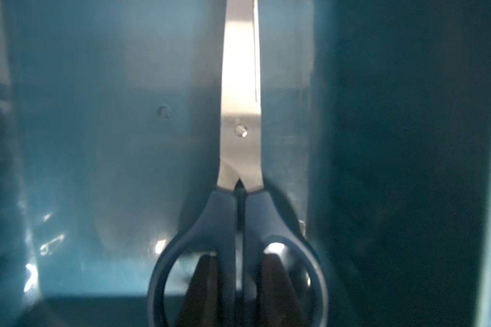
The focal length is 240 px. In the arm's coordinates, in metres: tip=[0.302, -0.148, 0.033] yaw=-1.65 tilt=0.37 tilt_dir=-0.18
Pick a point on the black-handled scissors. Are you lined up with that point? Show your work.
Black-handled scissors: at (213, 231)
Spot straight below the gripper: (236, 266)
Error right in the image ≈ -0.008 m
Error up in the image ≈ 0.018 m
Image right, in the arm's axes = (cos(yaw), sin(yaw)) = (cos(-1.65), sin(-1.65)) = (-0.079, -0.997)
Image up, in the arm's axes = (-sin(yaw), cos(yaw)) = (0.997, -0.079)
Move = error right * image right + error up * image up = -0.008 * (-0.079, -0.997) + 0.018 * (0.997, -0.079) = (0.019, 0.007) m
Goal = tip + move = (0.302, -0.148) + (0.019, 0.007) = (0.321, -0.141) m
Length of the move = sqrt(0.019^2 + 0.007^2) = 0.02025 m
Lined up (within 0.02 m)? 0.02025 >= 0.02, so no
